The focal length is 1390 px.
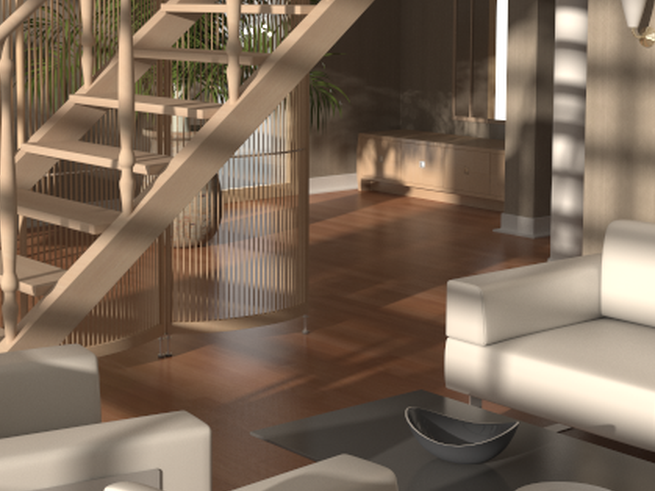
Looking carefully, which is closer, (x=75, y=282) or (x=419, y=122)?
(x=75, y=282)

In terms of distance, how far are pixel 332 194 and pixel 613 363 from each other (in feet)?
20.8

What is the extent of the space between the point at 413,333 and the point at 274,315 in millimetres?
694

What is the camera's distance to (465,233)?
29.9 feet

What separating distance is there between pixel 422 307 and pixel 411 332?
521mm

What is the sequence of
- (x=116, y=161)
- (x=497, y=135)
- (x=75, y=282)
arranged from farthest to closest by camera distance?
(x=497, y=135)
(x=116, y=161)
(x=75, y=282)

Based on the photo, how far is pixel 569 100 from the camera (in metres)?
7.40

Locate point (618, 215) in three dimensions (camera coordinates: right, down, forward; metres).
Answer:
(1.17, -0.13, 5.67)

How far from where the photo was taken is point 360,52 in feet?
36.0

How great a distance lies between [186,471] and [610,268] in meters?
2.38

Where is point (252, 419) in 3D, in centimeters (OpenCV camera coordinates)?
(-28, 64, 518)

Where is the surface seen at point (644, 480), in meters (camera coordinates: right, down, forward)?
(0.83, 0.61, 3.74)

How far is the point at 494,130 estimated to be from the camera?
1058 centimetres

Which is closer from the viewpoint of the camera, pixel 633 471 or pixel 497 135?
pixel 633 471

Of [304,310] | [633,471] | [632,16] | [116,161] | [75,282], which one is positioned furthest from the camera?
[304,310]

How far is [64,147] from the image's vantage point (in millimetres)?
4933

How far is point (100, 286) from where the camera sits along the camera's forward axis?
14.1 feet

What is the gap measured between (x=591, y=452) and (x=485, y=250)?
181 inches

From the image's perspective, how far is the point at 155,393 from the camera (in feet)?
18.0

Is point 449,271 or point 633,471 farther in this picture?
point 449,271

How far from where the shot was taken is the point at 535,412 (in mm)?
4643

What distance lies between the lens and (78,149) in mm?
4886

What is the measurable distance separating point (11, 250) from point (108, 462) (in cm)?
117
